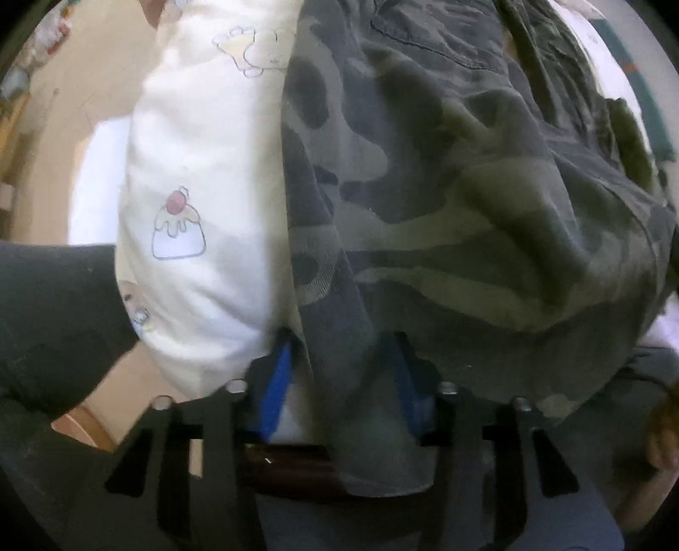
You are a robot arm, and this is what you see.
Comparing the point at (273, 402) and the point at (281, 89), the smaller distance from the camera belongs to the point at (273, 402).
Comparing the point at (369, 468) and the point at (226, 397), the smaller distance from the camera belongs to the point at (226, 397).
Along the camera's viewing axis, the point at (153, 159) is 9.1 centimetres out.
The point at (282, 382) has a depth from the camera of 8.5 centimetres.
The camera is separated from the point at (207, 300) by 10.2 centimetres.
The point at (273, 402) lies at a distance from the point at (369, 468) of about 6.3 centimetres.
